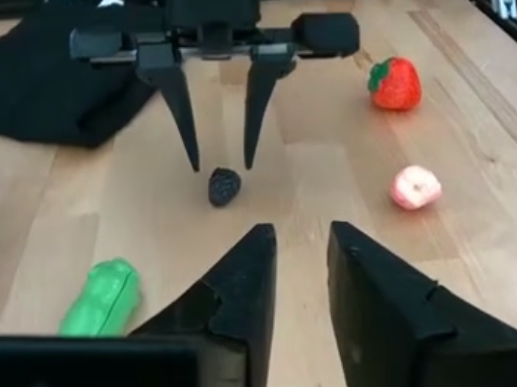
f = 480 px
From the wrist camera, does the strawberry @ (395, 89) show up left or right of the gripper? Right.
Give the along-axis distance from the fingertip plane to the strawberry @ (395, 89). Approx. 12.1 in.
